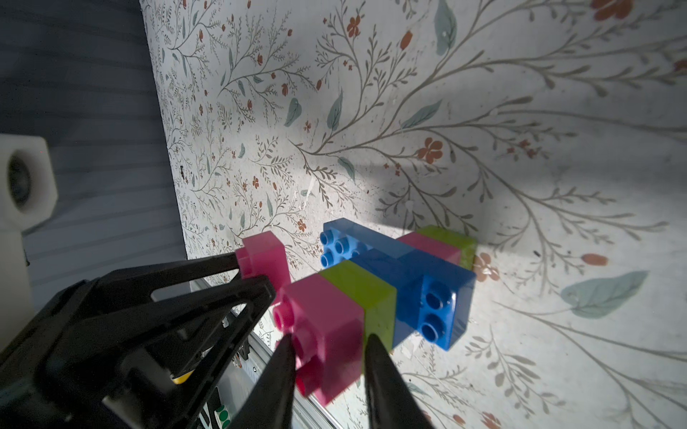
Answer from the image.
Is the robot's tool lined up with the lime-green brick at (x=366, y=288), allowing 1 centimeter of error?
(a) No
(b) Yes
a

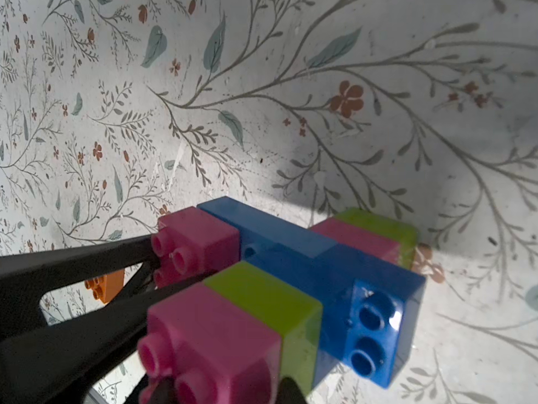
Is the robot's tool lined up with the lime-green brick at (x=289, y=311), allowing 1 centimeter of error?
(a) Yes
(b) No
b

